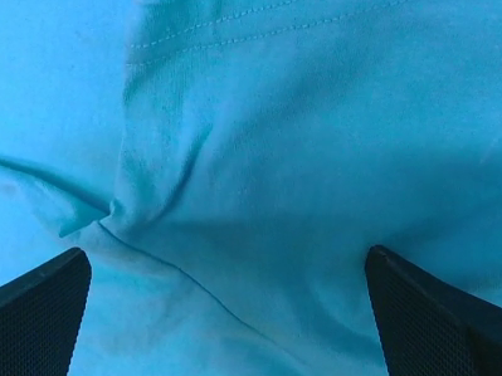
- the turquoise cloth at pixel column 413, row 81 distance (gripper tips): 7.3 cm
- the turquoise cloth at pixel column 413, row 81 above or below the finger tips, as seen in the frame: above
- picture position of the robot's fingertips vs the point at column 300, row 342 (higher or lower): higher
